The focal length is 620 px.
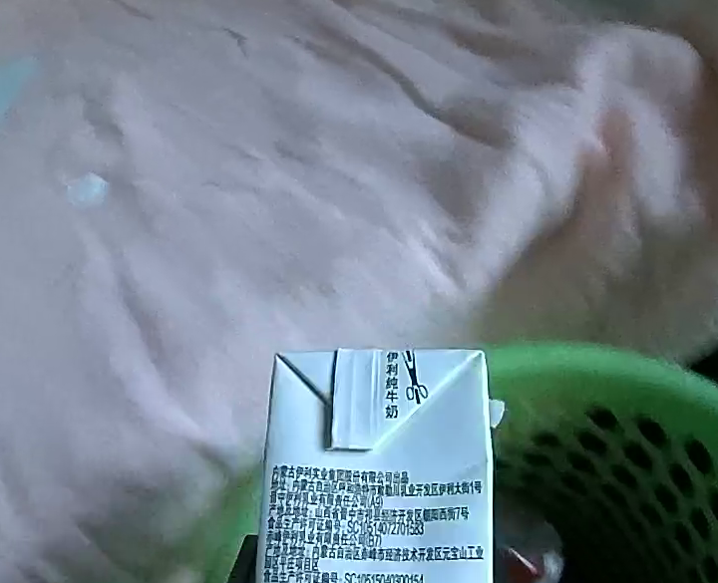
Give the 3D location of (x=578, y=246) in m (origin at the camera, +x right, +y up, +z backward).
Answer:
(0.092, 0.021, -0.247)

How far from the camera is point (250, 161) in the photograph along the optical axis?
268 millimetres

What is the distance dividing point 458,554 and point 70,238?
0.761 ft

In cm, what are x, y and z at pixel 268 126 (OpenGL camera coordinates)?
(-4.2, 8.0, -28.4)

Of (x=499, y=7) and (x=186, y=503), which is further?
(x=499, y=7)

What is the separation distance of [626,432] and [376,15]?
0.865 feet

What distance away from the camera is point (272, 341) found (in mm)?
209

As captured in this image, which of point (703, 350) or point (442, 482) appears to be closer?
point (442, 482)

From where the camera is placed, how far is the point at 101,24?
41.0 cm

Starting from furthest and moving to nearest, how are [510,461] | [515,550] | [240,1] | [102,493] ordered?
[240,1], [510,461], [515,550], [102,493]

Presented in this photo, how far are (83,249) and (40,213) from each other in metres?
0.048

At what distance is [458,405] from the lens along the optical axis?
0.108m

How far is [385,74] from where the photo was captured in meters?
0.297

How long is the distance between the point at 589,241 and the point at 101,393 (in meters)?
0.201

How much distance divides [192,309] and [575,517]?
0.228 metres

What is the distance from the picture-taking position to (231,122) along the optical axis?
292mm

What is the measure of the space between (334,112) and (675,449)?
215 mm

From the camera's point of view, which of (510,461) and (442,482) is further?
(510,461)

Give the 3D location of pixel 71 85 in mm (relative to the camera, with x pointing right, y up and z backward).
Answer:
(-185, 142, -356)

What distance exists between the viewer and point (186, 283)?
22.8 cm

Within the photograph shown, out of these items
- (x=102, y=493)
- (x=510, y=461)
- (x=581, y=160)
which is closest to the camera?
(x=102, y=493)

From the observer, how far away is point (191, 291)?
225 millimetres

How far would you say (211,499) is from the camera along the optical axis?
21.2 cm
